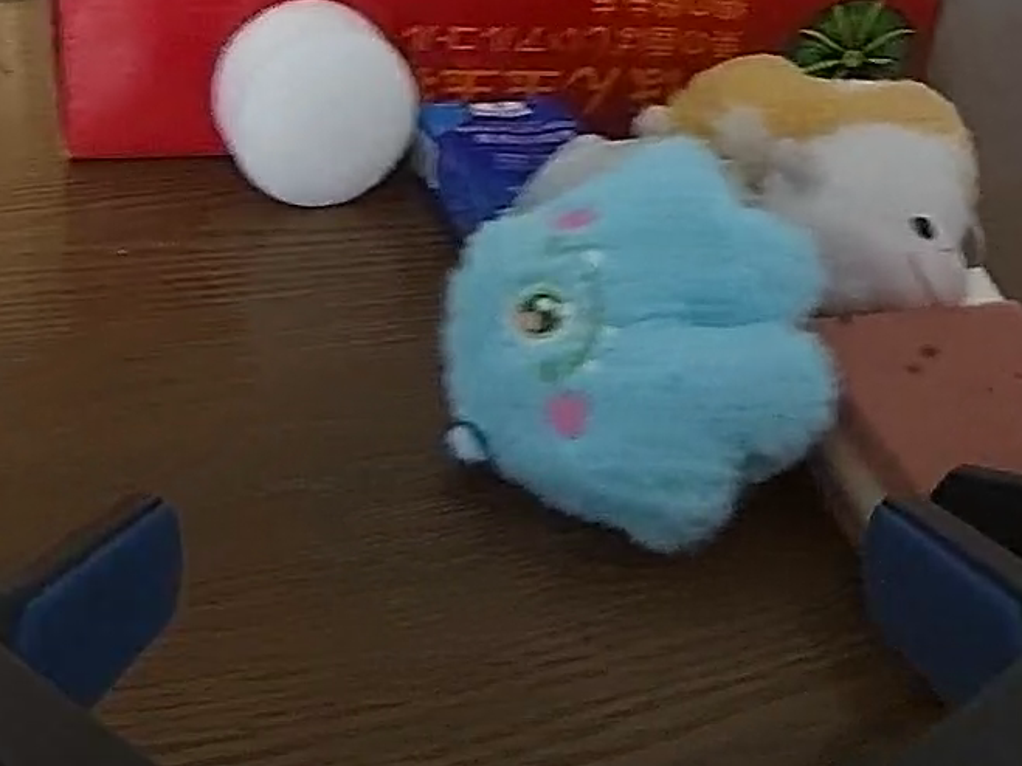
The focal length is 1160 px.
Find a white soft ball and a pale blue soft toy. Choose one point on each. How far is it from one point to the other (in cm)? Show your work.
White soft ball: pixel (314, 90), depth ≈ 34.5 cm
Pale blue soft toy: pixel (631, 357), depth ≈ 24.3 cm
Difference across the image ≈ 11.0 cm
Depth difference = 34.5 − 24.3 = 10.2 cm
Total distance = √(difference across the image² + depth difference²) = √(11.0² + 10.2²) = 15.0 cm
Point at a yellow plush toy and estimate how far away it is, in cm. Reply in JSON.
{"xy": [873, 168], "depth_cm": 30.3}
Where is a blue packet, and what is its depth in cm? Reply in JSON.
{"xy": [476, 154], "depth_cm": 35.5}
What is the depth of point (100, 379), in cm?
27.7
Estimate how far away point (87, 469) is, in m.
0.247
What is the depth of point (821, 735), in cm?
20.2
